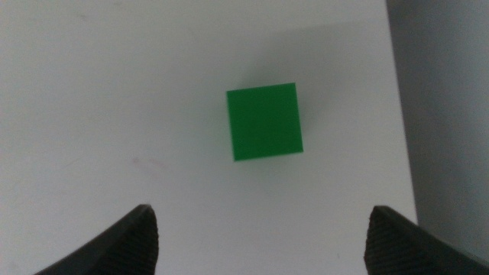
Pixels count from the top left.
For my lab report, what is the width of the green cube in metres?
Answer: 0.049 meters
